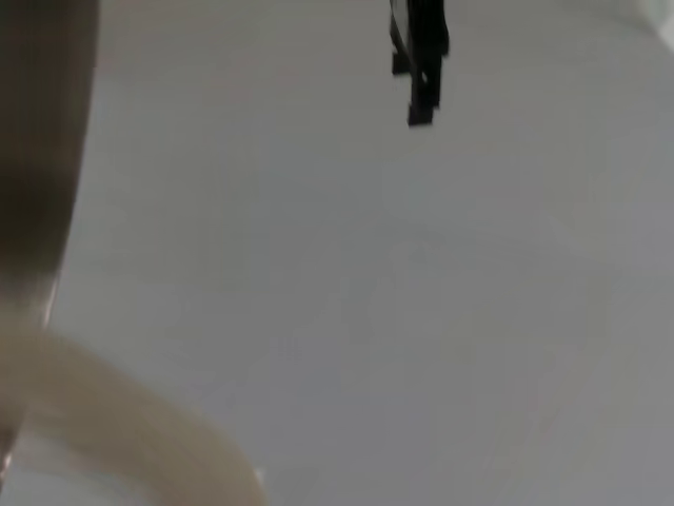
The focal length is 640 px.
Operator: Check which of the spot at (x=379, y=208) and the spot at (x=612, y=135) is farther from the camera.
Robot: The spot at (x=612, y=135)
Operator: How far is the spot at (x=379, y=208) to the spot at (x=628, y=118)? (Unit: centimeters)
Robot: Approximately 18.8 cm
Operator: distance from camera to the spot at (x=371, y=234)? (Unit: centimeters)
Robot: Approximately 35.5 cm
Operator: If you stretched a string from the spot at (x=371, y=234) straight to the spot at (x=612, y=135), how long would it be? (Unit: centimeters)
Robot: Approximately 18.2 cm
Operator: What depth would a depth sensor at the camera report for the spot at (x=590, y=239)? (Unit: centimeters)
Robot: Approximately 39.1 cm
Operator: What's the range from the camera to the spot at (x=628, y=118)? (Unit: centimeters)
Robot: Approximately 42.3 cm
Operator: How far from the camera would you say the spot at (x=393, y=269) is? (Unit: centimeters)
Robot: Approximately 35.3 cm
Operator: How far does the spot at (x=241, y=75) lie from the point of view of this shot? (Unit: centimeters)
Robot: Approximately 35.9 cm
